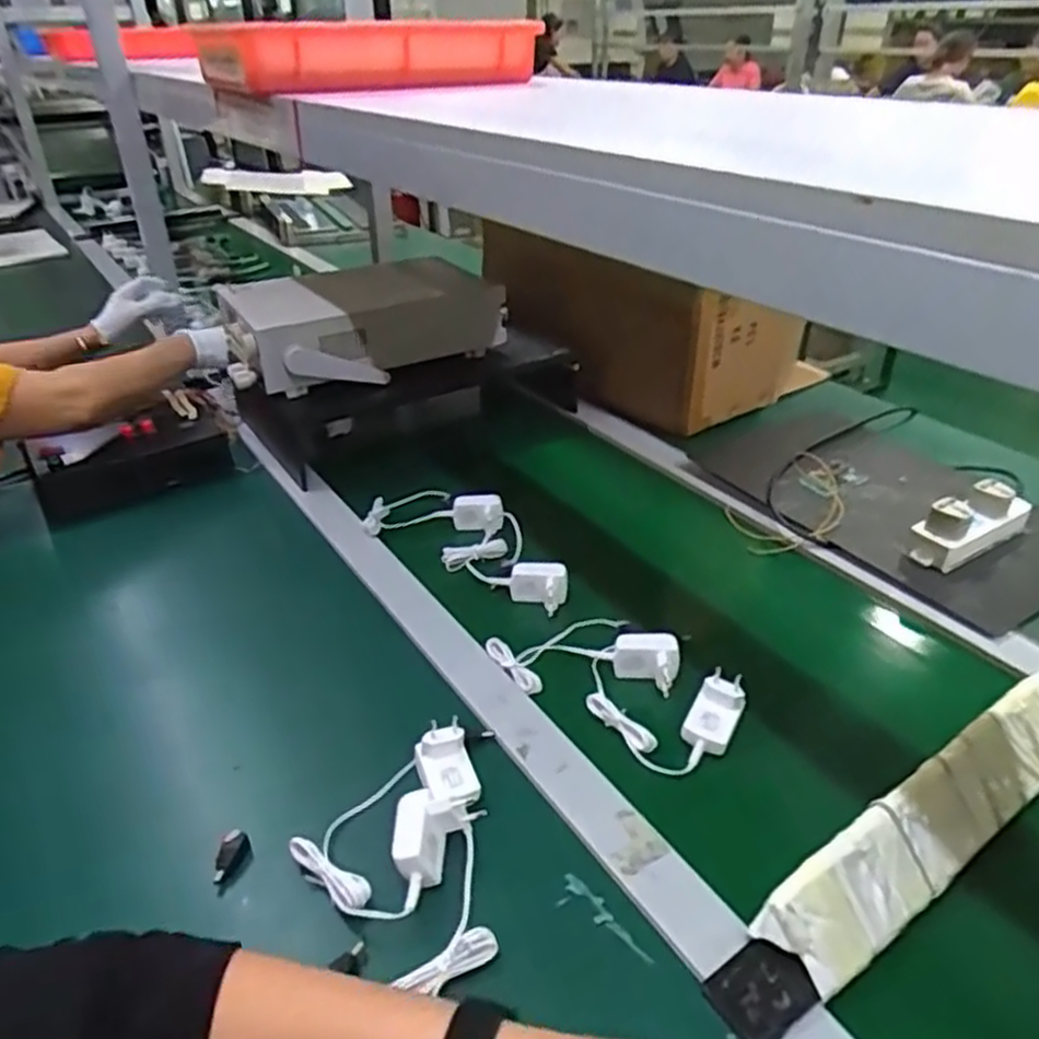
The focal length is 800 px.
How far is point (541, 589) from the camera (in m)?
0.835
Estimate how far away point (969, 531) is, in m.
0.880
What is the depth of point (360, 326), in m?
1.084
